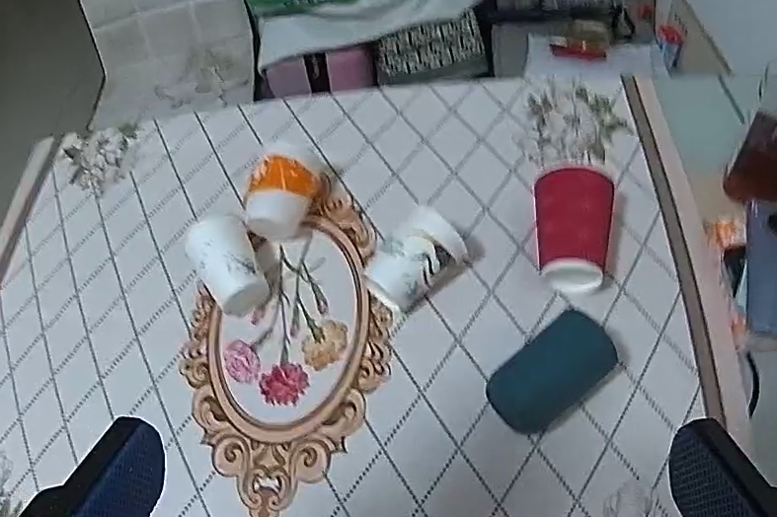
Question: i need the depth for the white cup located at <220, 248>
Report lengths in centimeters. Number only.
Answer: 58.1

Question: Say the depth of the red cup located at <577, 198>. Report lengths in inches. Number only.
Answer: 22.5

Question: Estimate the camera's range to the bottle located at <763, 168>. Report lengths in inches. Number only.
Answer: 23.2

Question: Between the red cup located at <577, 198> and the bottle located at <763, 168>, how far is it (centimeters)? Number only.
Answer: 23.3

